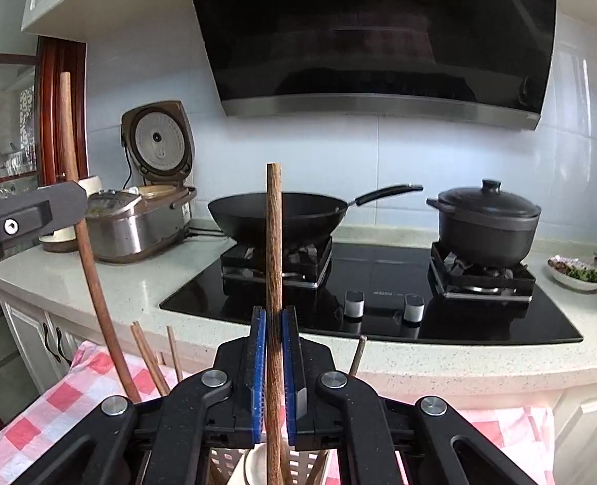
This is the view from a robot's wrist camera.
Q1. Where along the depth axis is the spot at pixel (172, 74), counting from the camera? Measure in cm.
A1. It's about 93.9 centimeters away.

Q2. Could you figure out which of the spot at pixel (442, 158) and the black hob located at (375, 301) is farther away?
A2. Farther: the spot at pixel (442, 158)

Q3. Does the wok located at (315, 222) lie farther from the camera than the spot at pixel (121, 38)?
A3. no

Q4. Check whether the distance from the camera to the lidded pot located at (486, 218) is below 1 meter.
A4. yes

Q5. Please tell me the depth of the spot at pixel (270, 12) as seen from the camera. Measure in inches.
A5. Approximately 24.0 inches.

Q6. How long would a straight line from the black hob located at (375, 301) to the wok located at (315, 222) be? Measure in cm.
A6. I'd say 18.7 centimeters.

